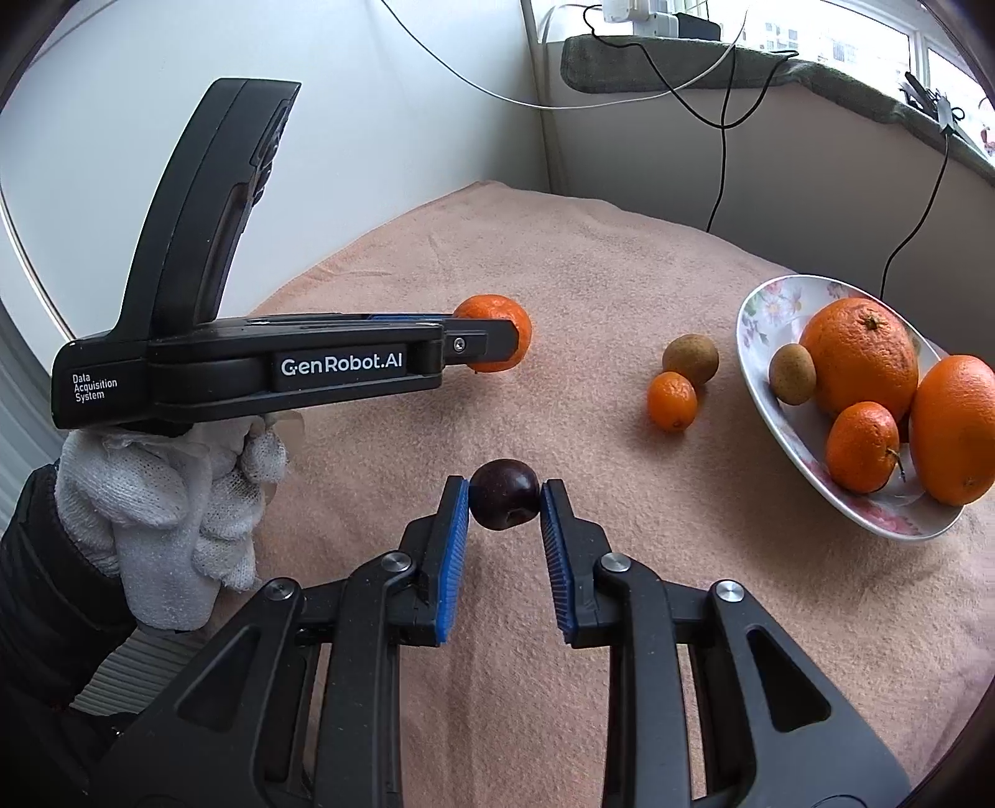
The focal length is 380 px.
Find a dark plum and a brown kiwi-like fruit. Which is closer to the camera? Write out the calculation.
Dark plum: pixel (505, 489), depth ≈ 11.8 cm
Brown kiwi-like fruit: pixel (692, 355), depth ≈ 17.1 cm
Compare the depths: 11.8 < 17.1
Answer: dark plum
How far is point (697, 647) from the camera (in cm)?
6.1
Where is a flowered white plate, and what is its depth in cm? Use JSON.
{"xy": [775, 312], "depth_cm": 17.8}
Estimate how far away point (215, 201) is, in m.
0.071
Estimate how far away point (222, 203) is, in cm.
7.2
